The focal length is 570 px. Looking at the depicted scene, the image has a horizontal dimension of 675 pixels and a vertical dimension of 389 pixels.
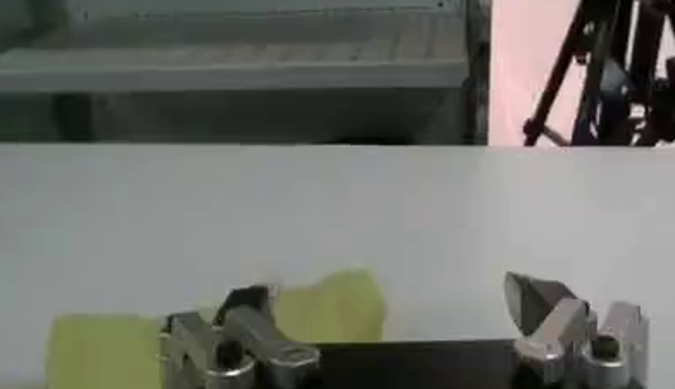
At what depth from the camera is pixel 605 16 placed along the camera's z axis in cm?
86.3

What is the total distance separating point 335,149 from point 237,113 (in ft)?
2.97

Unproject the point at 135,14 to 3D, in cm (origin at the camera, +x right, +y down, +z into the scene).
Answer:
(-44.1, -39.4, 127.4)

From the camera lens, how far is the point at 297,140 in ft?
4.26

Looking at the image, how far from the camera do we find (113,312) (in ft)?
0.94

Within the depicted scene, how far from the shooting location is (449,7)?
3.705 feet

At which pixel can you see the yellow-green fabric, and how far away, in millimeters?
[121, 363], 253 millimeters

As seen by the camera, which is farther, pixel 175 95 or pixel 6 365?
pixel 175 95

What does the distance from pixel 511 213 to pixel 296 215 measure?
0.13m

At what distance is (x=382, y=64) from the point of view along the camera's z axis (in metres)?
0.86

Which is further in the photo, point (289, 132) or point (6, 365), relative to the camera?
point (289, 132)

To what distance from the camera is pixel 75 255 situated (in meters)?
0.34

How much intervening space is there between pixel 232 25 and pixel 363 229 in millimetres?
924

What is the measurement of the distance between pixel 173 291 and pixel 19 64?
92.7cm

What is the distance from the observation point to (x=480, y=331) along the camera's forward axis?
0.25 metres

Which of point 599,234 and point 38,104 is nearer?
point 599,234

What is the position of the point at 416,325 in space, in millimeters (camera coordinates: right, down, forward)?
(36, 58, 255)

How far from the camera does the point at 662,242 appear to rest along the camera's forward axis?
29.0cm
